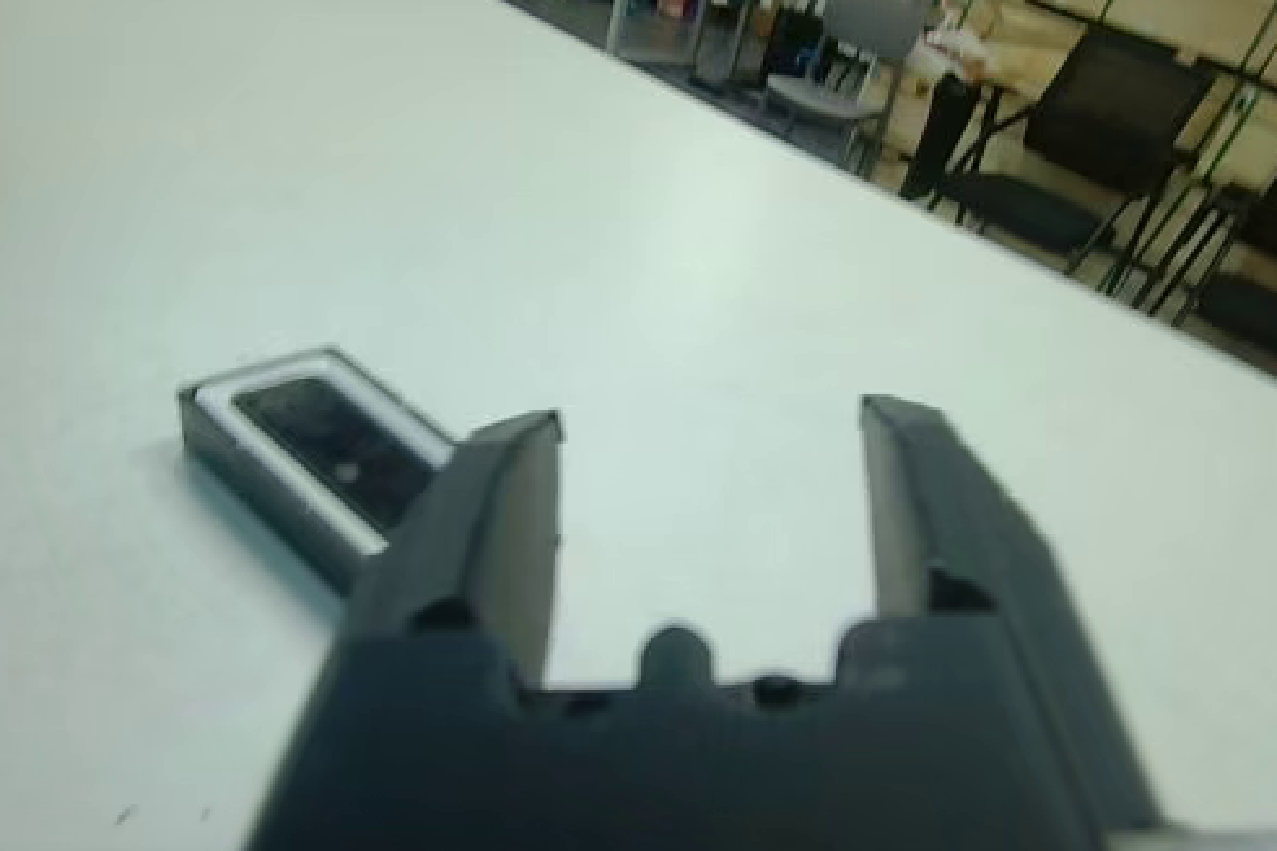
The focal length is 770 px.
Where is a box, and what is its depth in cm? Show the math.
Location: (232, 403)
Endpoints: (250, 505), (371, 377)
Apparent span = sqrt((371 - 250)^2 + (505 - 377)^2) = 176 px
Physical span: about 5.1 cm
Depth = focal length * physical span / apparent span = 770 * 5.1 / 176 = 22.3 cm
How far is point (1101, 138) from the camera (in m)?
2.158
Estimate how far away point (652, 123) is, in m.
0.627
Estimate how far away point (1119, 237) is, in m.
2.226
